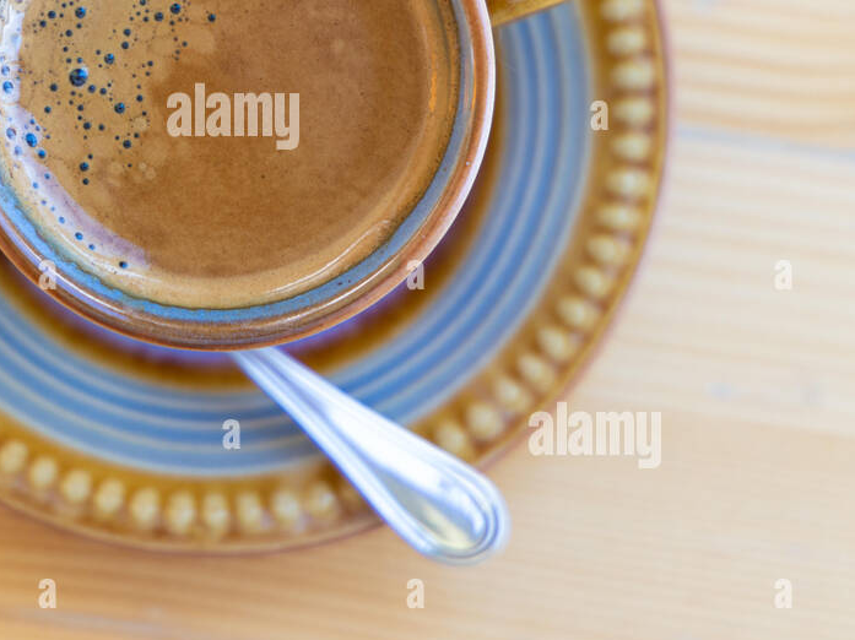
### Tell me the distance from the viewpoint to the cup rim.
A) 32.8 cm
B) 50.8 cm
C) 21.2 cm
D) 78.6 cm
C

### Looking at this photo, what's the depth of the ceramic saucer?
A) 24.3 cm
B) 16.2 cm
A

